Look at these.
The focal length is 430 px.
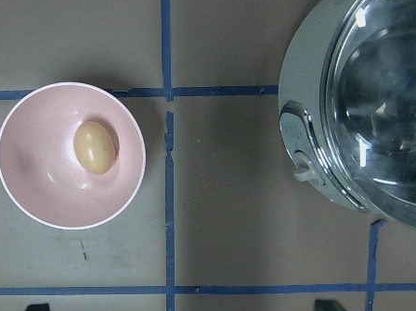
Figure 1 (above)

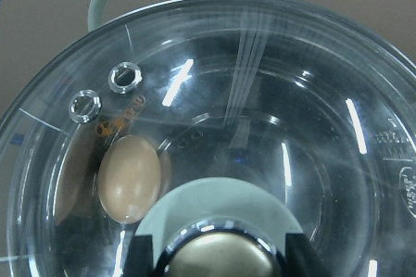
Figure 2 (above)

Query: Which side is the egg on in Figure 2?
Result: left
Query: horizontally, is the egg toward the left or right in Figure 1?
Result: left
